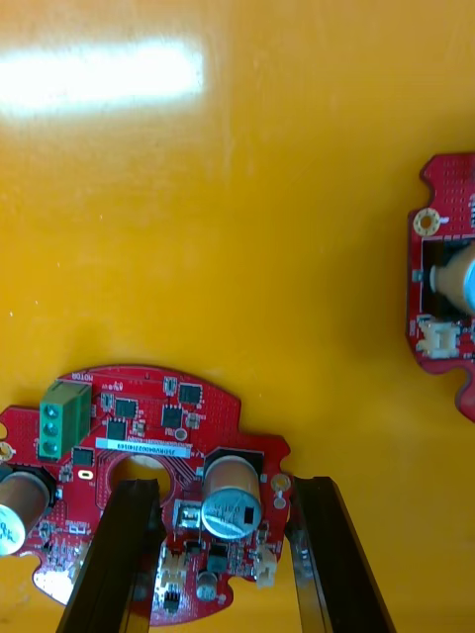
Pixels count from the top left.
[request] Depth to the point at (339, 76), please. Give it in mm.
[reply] In camera coordinates, the point at (339, 76) has a depth of 85mm.
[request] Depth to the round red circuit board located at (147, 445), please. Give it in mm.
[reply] In camera coordinates, the round red circuit board located at (147, 445) has a depth of 117mm.
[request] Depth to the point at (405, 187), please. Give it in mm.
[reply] In camera coordinates, the point at (405, 187) has a depth of 93mm.
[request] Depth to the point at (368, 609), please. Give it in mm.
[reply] In camera coordinates, the point at (368, 609) has a depth of 66mm.
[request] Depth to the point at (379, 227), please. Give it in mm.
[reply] In camera coordinates, the point at (379, 227) has a depth of 96mm.
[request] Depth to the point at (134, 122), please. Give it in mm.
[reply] In camera coordinates, the point at (134, 122) has a depth of 90mm.
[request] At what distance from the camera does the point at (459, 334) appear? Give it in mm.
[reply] The photo places the point at (459, 334) at a depth of 85mm.
